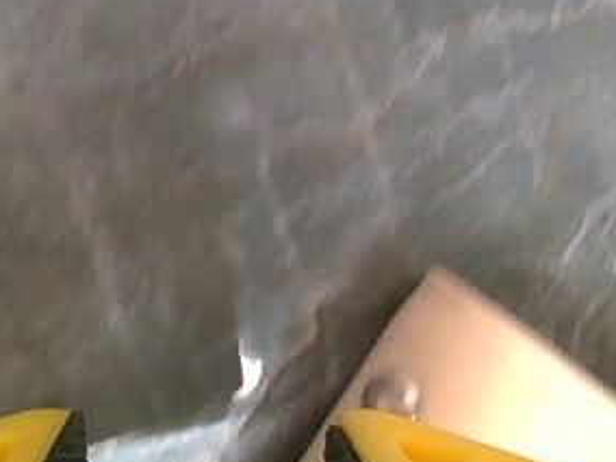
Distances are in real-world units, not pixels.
distance from the point at (456, 296) to the point at (447, 417) ... 0.015 metres
the point at (558, 98) range from camera ... 0.117 metres
camera depth of the point at (343, 42) ... 0.097 metres
